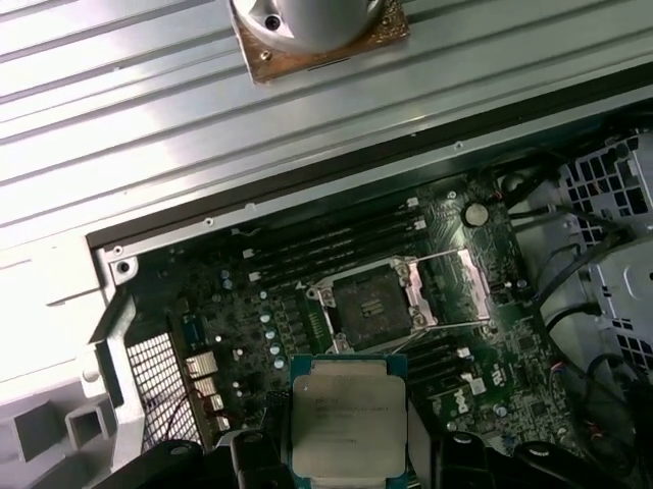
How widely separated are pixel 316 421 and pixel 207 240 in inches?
7.60

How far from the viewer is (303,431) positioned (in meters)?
0.151

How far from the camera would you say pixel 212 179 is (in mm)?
384

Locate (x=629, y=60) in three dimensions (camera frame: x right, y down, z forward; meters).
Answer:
(0.296, -0.183, 0.389)

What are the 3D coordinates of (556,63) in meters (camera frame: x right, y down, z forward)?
(0.227, -0.181, 0.391)

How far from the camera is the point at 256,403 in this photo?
0.352 metres

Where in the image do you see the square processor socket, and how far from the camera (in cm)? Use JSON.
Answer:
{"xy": [369, 300], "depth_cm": 35.6}

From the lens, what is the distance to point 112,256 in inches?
8.31

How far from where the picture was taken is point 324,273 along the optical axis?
0.359m

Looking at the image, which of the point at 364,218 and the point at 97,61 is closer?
the point at 364,218

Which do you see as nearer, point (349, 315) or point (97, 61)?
point (349, 315)

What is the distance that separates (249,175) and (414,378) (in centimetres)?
23.8

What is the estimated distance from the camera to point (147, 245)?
0.693 ft

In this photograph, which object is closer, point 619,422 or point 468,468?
point 468,468

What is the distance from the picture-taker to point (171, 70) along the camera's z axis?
1.283 feet

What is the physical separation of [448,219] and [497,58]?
0.172 metres

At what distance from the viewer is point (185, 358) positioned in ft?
1.085

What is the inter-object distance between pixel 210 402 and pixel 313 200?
0.709ft
